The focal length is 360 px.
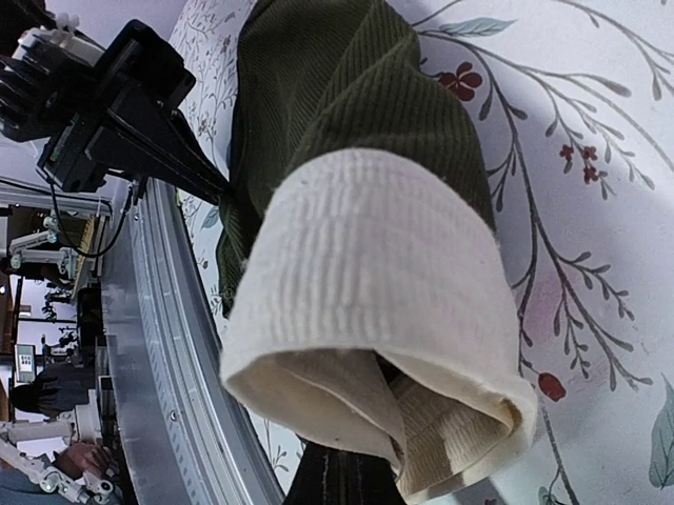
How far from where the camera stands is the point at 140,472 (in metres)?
0.434

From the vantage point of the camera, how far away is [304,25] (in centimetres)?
14.3

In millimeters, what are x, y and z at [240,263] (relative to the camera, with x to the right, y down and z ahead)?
(-48, 7, 172)

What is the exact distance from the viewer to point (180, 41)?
421 millimetres

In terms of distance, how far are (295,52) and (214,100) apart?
0.144 metres

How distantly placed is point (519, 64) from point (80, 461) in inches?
40.55

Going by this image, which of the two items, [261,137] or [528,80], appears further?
[261,137]

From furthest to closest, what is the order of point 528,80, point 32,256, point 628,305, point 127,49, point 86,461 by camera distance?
point 32,256, point 86,461, point 127,49, point 528,80, point 628,305

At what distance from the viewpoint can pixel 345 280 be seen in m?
0.051

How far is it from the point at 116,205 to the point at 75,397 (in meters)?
2.108

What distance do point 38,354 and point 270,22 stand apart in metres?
3.790

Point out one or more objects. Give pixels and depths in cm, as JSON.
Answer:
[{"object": "waistband", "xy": [369, 284], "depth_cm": 5.0}]

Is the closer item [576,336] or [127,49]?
[576,336]

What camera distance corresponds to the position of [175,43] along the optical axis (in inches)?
17.78

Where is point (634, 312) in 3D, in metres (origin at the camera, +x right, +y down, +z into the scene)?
(0.067, 0.014, 0.062)

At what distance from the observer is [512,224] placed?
0.287 feet

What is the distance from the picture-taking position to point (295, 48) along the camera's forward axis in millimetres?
146

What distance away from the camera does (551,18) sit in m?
0.077
